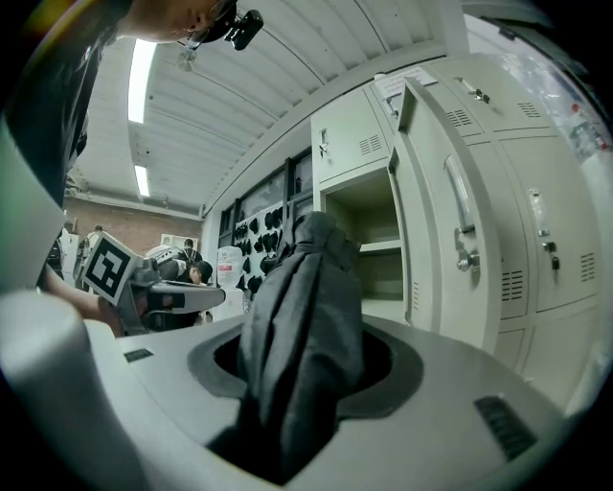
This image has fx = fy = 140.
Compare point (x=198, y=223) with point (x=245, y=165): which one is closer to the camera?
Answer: Point (x=245, y=165)
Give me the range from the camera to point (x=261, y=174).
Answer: About 2.18 m
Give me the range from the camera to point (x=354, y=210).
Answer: About 0.73 m
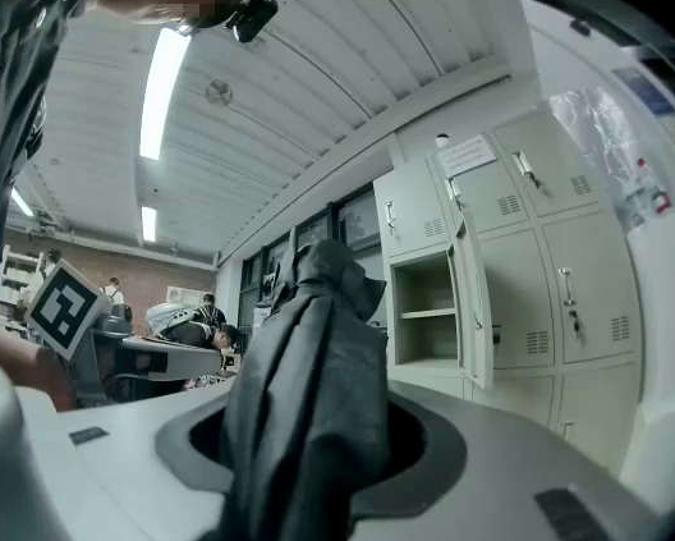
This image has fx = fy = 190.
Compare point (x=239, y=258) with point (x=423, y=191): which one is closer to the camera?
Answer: Point (x=423, y=191)
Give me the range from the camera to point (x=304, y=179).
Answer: About 2.16 m
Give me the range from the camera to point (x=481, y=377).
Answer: About 0.38 m
